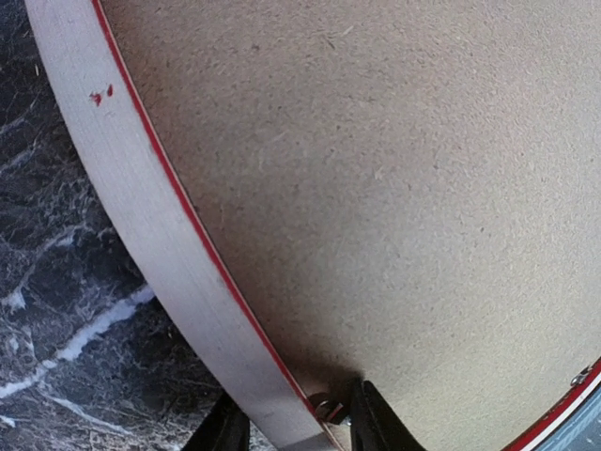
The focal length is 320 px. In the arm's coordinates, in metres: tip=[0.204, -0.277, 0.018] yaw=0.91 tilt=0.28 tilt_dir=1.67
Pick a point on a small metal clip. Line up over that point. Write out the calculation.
Small metal clip: at (329, 409)
Where the gripper would land: (300, 397)
Error right in the image ~ 0.010 m
Error up in the image ~ -0.006 m
Image right, in the arm's axes = (cos(yaw), sin(yaw)) = (cos(0.91), sin(0.91)) = (0.614, 0.790)
Image up, in the arm's axes = (-sin(yaw), cos(yaw)) = (-0.790, 0.614)
Move = error right * image right + error up * image up = 0.010 * (0.614, 0.790) + (-0.006) * (-0.790, 0.614) = (0.011, 0.004) m
New position = tip + move = (0.204, -0.277) + (0.011, 0.004) = (0.215, -0.273) m
Distance to move = sqrt(0.011**2 + 0.004**2) = 0.012 m
Lined up already (within 0.02 m)? 0.012 < 0.02, so yes
